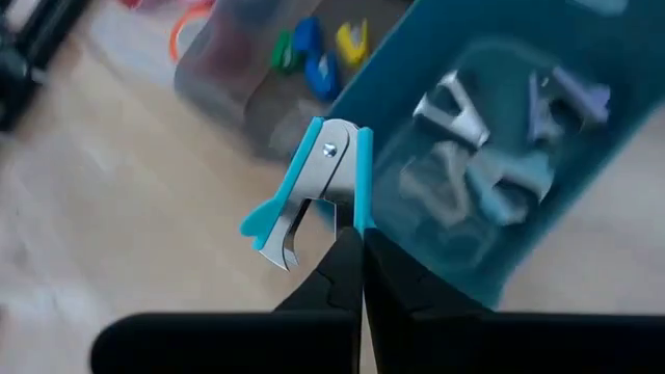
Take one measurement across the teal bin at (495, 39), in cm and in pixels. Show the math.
Real size ≈ 14.4 cm
Edge pixels: (402, 19), (595, 175)
Apparent size = √((595 - 402)² + (175 - 19)²) = 248 px
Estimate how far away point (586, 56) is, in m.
0.220
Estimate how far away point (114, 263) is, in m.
0.367
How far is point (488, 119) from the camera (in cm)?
24.9
